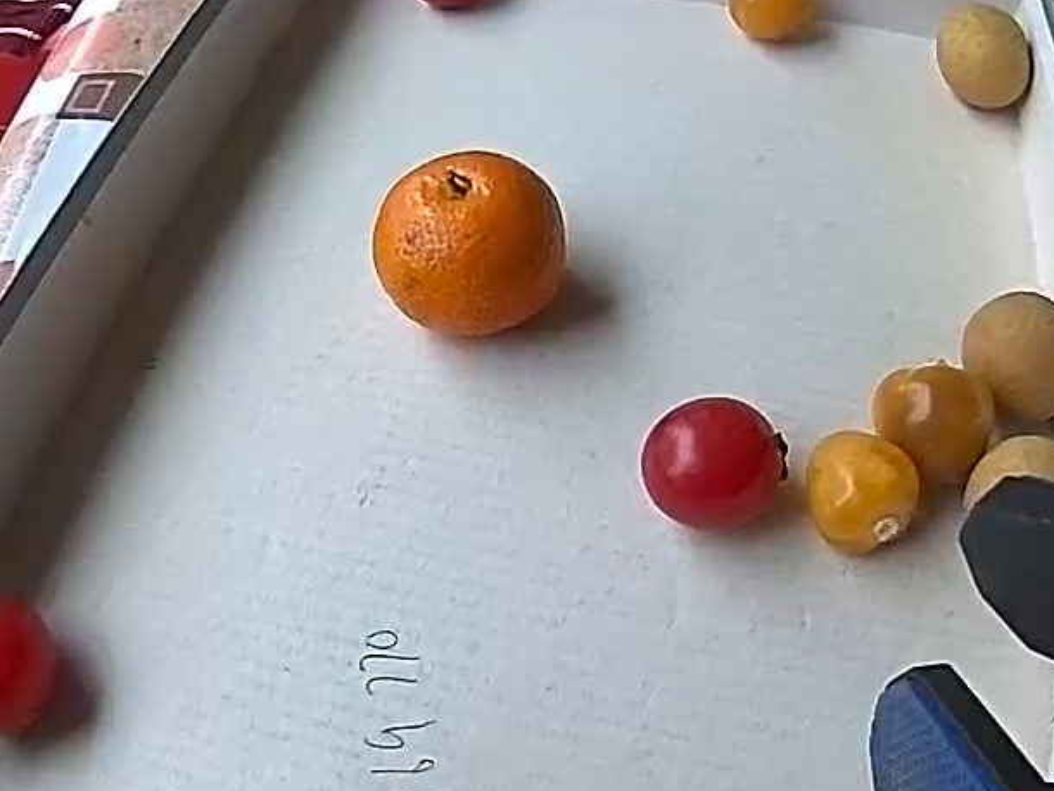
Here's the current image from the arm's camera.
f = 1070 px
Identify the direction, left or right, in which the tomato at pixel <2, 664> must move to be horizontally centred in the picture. right
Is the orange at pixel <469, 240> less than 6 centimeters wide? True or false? True
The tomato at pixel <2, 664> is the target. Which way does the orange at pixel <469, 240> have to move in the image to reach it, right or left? left
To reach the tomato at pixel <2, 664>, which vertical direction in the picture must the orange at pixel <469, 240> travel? down
